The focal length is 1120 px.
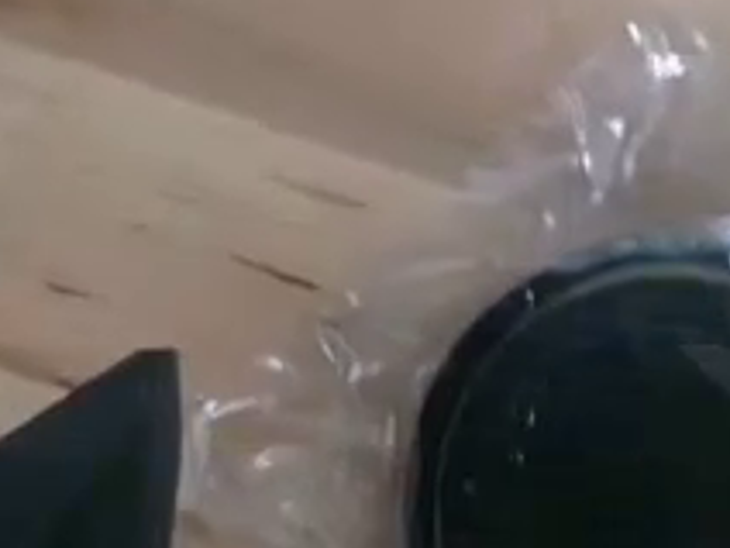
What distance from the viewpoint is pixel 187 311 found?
160 mm

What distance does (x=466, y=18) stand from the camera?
0.16 m

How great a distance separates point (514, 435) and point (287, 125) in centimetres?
5.4

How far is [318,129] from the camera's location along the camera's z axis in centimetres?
16.2

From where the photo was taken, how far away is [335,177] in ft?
0.53

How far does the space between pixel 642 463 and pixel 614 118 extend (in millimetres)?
49

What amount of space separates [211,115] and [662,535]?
0.09 metres

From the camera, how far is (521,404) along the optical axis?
15.6cm

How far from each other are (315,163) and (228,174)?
1.3 cm

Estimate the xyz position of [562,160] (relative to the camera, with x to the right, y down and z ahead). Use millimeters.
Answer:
(28, -17, 162)

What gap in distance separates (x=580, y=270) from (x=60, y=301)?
7.4cm

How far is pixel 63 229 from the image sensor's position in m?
0.16

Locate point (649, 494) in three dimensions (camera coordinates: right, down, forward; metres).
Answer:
(0.038, 0.029, 0.153)

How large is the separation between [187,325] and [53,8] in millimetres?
51

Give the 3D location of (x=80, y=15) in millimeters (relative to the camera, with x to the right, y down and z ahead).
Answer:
(-42, -38, 163)

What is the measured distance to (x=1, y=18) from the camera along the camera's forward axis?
0.16 m

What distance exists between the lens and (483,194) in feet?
0.53

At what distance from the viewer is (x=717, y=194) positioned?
161 mm
